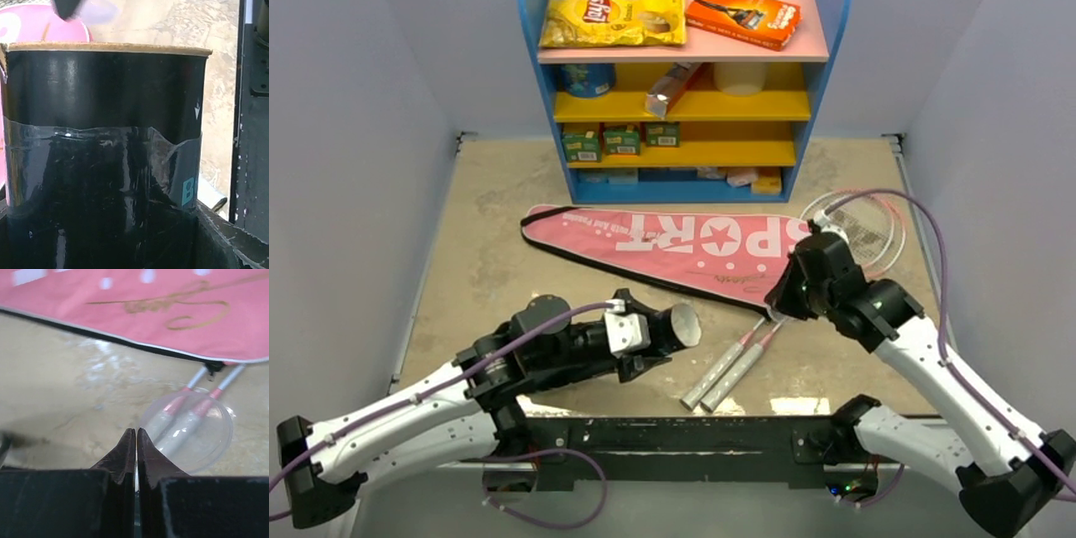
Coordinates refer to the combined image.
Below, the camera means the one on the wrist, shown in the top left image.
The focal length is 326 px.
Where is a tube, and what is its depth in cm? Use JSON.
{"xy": [101, 136], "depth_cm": 8.1}
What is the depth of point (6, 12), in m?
0.513
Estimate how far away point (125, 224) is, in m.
0.088
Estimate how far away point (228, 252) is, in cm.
8.7
